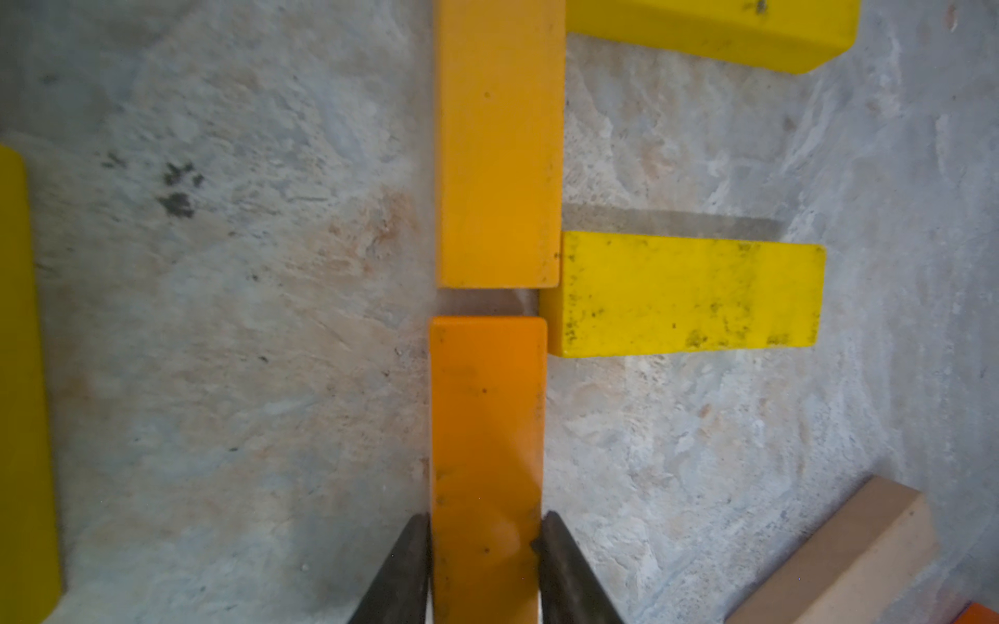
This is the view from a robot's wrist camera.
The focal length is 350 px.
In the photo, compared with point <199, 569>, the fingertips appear higher.
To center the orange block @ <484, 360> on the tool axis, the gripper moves 0.0in left and 1.8in up.
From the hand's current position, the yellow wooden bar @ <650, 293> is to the right.
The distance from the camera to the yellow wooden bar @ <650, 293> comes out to 3.6in.
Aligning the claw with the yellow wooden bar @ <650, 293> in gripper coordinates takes 1.7in right and 2.1in up.
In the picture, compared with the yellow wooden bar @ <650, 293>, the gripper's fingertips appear lower.
